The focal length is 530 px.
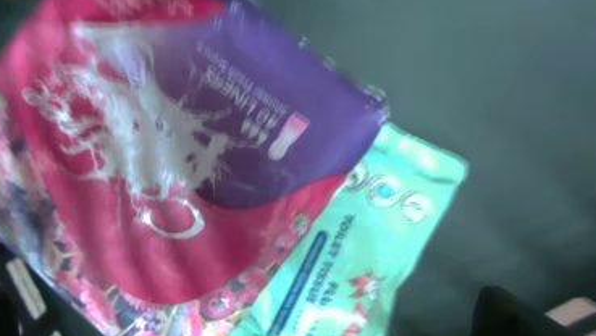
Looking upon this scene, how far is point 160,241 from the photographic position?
0.556 feet

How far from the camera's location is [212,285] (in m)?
0.171

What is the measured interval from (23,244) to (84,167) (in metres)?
0.035

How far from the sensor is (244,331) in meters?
0.233

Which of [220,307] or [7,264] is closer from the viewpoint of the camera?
[220,307]

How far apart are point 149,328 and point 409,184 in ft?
0.414

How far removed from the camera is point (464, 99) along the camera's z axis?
26.2cm

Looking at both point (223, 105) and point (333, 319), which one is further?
point (333, 319)

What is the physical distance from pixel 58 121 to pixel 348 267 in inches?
5.12

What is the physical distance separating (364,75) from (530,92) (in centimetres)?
8.2

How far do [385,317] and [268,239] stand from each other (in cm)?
8.6

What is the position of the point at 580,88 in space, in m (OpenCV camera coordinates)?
(0.137, -0.040, 0.270)

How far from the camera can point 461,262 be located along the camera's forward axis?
26.5 cm

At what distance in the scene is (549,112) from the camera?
26.8cm

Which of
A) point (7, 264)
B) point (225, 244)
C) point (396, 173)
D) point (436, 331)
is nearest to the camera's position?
point (225, 244)

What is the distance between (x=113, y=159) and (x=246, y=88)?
0.165ft

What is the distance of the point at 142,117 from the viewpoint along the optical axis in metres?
0.170

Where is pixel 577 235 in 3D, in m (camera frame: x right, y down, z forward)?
(0.133, 0.032, 0.271)

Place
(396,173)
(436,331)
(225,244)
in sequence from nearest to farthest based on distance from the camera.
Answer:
(225,244) → (396,173) → (436,331)

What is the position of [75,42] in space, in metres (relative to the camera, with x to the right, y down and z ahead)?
(-0.077, -0.043, 0.172)

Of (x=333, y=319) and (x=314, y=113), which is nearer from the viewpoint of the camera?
(x=314, y=113)

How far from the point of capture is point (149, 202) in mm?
169

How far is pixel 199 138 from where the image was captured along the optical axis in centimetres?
17.0
